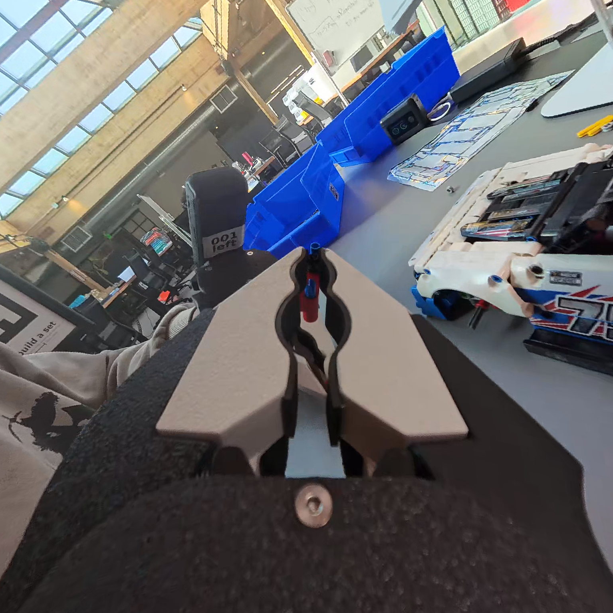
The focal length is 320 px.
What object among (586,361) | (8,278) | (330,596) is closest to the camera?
(330,596)

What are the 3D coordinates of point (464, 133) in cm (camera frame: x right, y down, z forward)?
(22.1, -24.4, 42.3)

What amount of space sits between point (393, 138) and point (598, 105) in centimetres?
38.0

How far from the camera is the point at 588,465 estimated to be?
5.03 inches

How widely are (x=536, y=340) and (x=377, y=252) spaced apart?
0.220 meters

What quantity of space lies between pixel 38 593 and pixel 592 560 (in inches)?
3.03

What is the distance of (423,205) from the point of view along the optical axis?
36.6cm

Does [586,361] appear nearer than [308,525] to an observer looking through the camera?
No

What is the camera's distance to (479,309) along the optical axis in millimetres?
190

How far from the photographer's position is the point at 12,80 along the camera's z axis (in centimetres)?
465.1

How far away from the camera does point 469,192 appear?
22.8 cm

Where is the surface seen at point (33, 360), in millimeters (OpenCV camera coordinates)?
(-326, 60, 403)

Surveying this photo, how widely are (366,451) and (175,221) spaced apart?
16.492 feet

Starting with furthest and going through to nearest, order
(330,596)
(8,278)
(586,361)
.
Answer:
(8,278), (586,361), (330,596)

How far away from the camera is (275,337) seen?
3.42 inches

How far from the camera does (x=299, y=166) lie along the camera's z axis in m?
0.699

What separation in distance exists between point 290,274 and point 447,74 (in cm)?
75.7

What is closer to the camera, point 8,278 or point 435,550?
point 435,550

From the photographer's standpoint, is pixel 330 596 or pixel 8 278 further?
pixel 8 278

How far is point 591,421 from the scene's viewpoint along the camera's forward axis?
135mm

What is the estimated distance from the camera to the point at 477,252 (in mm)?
177

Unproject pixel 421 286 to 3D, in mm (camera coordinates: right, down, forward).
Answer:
(77, -15, 211)

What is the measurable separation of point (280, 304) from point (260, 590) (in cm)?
6.5
